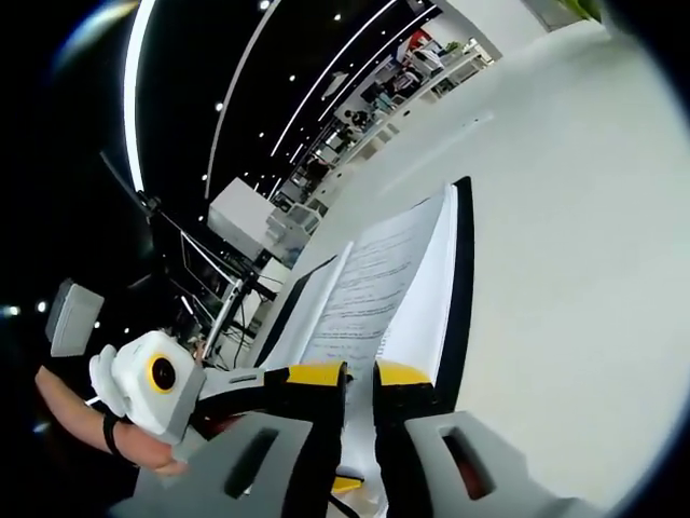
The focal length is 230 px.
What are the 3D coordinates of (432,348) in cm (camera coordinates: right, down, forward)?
(4.7, 5.1, 12.5)

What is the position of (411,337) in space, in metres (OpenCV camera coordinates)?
(0.038, 0.050, 0.146)

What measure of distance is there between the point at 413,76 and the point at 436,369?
494.8 centimetres

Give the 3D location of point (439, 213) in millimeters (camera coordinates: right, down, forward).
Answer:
(86, -51, 217)

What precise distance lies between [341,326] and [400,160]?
0.45 meters

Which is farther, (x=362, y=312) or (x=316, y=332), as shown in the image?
(x=316, y=332)

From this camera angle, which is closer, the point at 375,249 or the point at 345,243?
the point at 375,249

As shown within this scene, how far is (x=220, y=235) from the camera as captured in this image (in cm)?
442.5

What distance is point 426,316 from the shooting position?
147 millimetres

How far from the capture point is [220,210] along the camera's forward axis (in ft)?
13.16

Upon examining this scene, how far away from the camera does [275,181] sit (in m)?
5.25

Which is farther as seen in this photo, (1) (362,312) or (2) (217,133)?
(2) (217,133)

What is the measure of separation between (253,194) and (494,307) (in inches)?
205.39

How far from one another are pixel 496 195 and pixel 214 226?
207.30 inches

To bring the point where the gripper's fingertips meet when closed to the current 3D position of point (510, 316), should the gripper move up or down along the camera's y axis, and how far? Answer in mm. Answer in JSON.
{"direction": "up", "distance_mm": 33}

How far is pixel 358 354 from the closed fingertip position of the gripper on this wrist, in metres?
0.05

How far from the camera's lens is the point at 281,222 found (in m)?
3.77

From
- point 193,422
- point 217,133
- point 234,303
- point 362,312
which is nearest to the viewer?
point 193,422

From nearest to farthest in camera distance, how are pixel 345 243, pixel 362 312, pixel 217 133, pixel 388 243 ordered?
pixel 362 312 < pixel 388 243 < pixel 345 243 < pixel 217 133

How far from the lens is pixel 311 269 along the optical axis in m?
0.55

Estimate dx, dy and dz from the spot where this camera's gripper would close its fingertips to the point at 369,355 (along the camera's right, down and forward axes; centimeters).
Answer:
(0.7, 0.9, 4.1)

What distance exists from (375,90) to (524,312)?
6.12m

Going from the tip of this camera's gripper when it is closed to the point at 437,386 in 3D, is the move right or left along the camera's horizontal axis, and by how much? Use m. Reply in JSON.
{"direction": "right", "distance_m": 0.043}

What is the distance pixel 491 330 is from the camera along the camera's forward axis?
0.11 metres

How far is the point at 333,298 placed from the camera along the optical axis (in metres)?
0.28

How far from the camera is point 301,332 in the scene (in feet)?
1.02

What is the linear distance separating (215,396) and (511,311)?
8.36 inches
